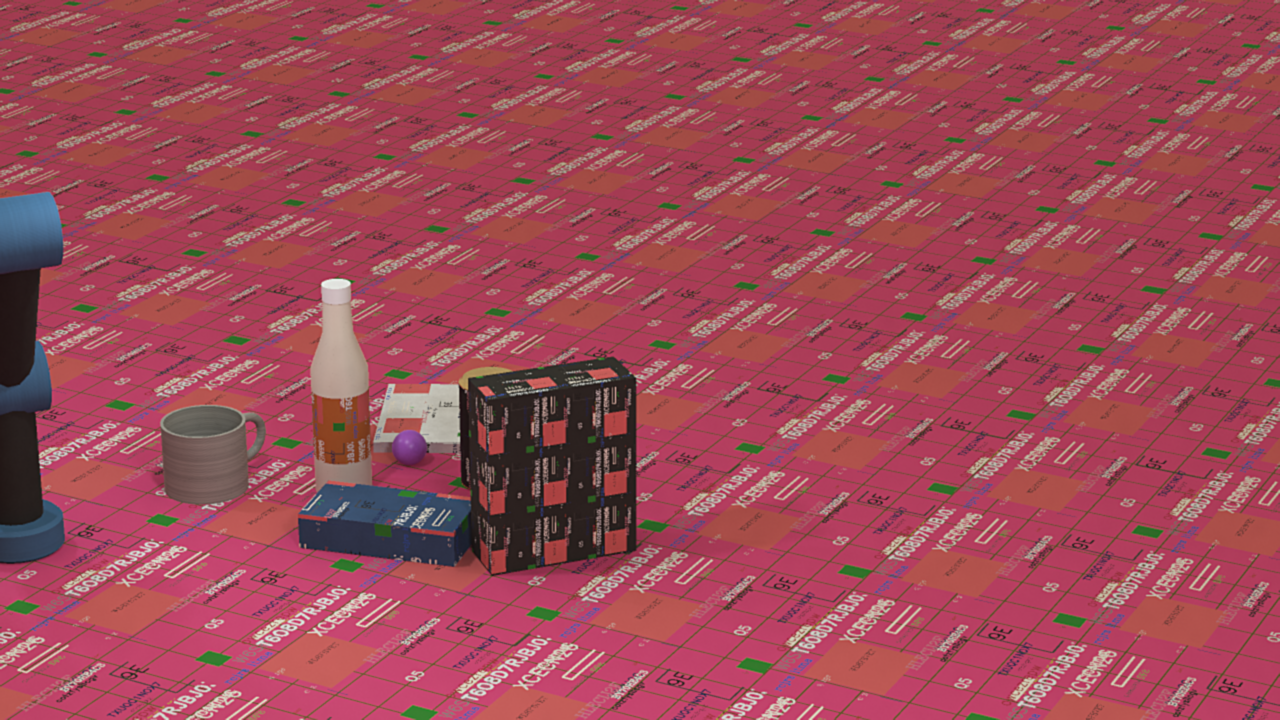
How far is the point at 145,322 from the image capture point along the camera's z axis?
11.845ft

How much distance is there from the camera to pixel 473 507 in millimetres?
2986

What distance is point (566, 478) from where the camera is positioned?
2954mm

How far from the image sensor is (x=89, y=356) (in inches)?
138.08

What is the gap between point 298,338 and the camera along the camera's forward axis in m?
3.562

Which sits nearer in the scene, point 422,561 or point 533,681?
point 533,681

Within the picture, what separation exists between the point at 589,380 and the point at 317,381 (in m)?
0.325

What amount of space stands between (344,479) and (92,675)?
44.2 cm

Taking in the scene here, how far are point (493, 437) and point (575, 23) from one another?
206.2 cm

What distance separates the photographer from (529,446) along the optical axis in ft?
9.598

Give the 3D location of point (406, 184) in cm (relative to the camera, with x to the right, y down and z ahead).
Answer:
(-32.2, -24.2, 410.0)

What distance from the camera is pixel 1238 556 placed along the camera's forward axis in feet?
9.860

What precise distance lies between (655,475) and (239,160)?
1.233m

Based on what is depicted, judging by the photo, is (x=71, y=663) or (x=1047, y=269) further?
(x=1047, y=269)

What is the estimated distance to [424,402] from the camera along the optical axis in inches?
131.73

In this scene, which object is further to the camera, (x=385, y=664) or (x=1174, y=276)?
(x=1174, y=276)

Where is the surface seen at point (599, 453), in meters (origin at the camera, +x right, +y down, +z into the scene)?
(-0.040, 0.093, 2.958)

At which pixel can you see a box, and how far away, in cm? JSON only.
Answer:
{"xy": [387, 523], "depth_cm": 298.4}
